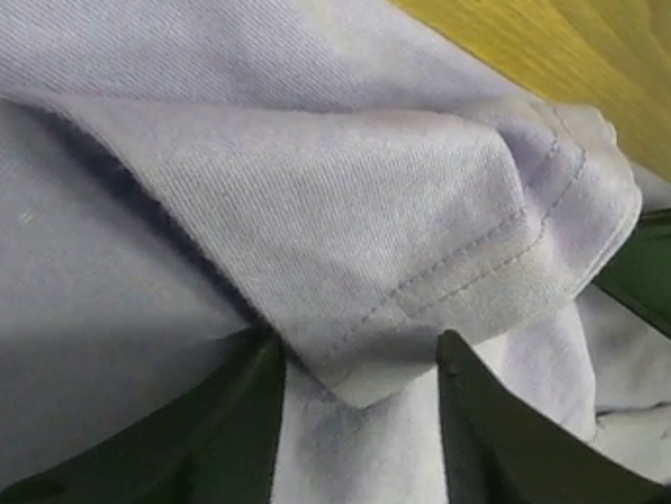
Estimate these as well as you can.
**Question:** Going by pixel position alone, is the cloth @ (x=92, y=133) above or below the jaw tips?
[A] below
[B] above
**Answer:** [B] above

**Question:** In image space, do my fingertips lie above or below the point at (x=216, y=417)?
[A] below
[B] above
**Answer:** [B] above

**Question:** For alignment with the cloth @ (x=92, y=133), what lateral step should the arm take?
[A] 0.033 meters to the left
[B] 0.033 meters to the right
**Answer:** [A] 0.033 meters to the left

